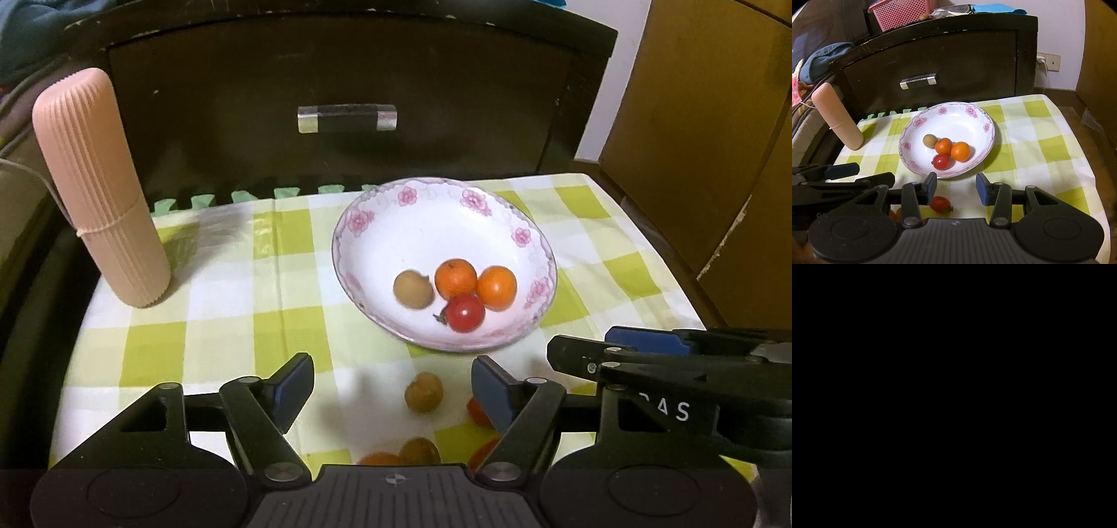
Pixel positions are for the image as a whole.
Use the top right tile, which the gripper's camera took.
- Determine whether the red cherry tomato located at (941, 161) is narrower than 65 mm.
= Yes.
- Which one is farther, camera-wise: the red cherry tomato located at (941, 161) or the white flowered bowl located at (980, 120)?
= white flowered bowl
